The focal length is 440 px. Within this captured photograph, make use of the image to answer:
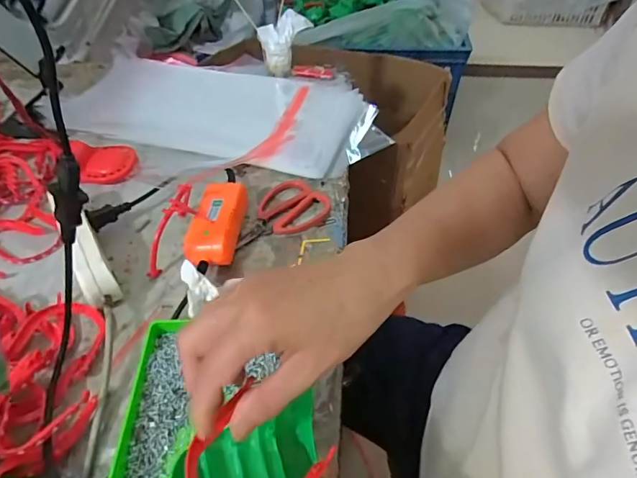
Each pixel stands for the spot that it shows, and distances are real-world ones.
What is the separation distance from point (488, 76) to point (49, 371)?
8.131ft

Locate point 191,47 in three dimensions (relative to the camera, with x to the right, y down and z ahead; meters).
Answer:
(-0.666, -1.004, 2.326)

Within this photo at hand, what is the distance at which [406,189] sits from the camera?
108.8 cm

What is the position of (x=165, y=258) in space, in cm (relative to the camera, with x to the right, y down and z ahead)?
(-18.3, 2.3, 52.8)

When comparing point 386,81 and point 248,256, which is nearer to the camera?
point 248,256

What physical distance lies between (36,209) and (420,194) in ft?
2.856

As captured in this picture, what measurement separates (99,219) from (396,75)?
44.77 inches

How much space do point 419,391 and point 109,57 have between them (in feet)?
6.984

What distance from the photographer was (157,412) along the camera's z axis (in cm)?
37.8

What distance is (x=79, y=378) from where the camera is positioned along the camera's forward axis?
1.383 ft

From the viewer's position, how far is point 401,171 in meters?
1.022

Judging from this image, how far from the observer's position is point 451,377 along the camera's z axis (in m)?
0.441

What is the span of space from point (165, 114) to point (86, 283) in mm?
485

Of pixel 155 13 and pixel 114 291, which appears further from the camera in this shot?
pixel 155 13

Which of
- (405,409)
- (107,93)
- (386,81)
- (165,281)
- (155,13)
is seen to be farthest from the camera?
(155,13)

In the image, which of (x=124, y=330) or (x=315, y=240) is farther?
(x=315, y=240)

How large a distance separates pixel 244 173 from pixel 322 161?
0.391ft

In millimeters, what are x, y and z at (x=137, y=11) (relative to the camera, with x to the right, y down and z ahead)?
(-879, -1109, 2154)

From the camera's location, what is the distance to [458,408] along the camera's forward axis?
1.302 ft

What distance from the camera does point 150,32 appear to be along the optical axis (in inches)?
80.64

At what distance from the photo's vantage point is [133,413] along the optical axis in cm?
37.3

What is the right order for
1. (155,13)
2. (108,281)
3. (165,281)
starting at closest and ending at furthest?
(108,281)
(165,281)
(155,13)

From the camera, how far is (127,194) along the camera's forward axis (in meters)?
0.647
